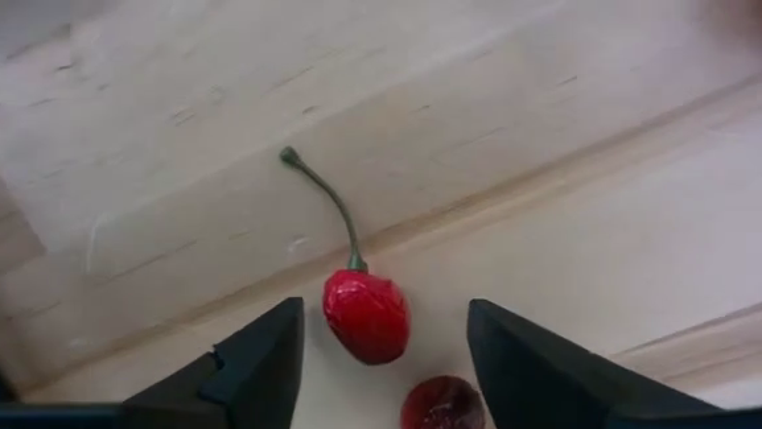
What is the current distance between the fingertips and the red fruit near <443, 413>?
2.8 cm
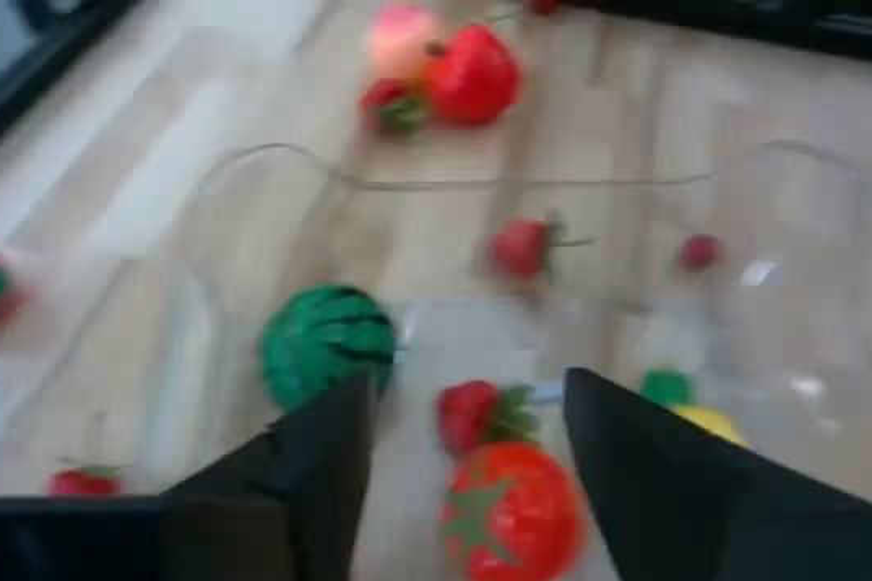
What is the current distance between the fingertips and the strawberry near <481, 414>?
12.3 cm
